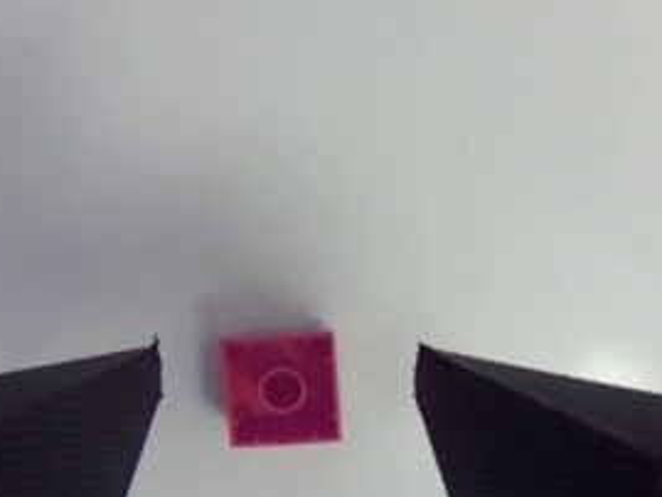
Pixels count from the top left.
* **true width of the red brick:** 1.2 inches
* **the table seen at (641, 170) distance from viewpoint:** 6.8 inches
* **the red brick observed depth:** 6.0 inches
